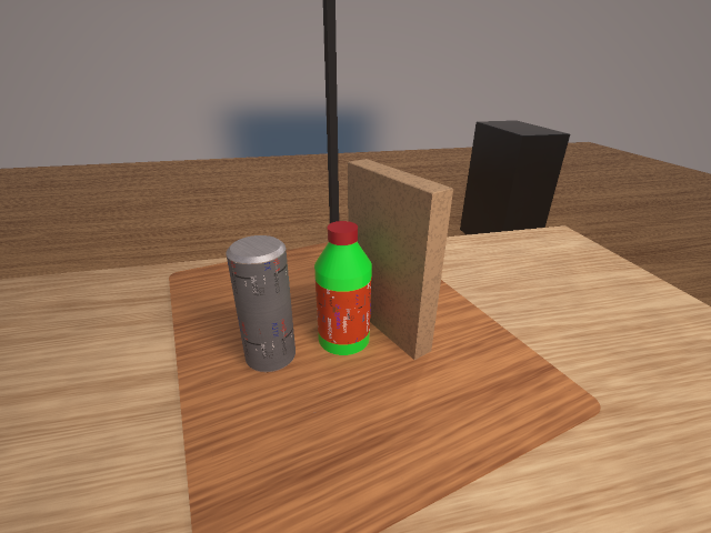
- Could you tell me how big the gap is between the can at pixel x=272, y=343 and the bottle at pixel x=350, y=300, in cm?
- 3cm
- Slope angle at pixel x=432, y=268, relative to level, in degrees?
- 90 degrees
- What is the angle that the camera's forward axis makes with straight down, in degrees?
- 61 degrees
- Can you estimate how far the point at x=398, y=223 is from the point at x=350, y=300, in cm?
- 9cm
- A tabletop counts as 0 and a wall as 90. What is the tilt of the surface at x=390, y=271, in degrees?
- 90 degrees
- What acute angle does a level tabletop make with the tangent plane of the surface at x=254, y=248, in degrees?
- 0 degrees
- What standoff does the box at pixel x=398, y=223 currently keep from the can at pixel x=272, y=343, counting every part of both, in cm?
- 10cm
